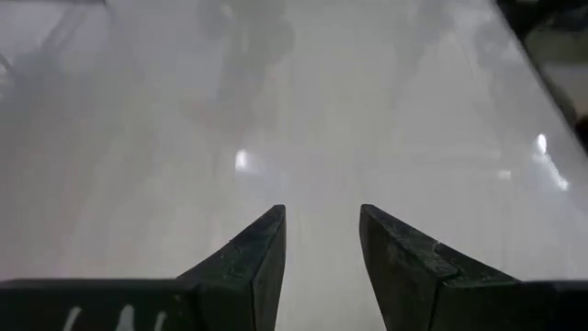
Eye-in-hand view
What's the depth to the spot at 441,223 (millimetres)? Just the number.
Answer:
255
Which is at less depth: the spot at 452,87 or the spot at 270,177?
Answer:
spot at 270,177
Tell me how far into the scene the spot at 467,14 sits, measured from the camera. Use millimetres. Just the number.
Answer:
424
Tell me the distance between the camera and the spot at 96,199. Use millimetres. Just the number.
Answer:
251
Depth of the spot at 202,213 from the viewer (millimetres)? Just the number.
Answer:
249
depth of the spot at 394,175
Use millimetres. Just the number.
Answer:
278
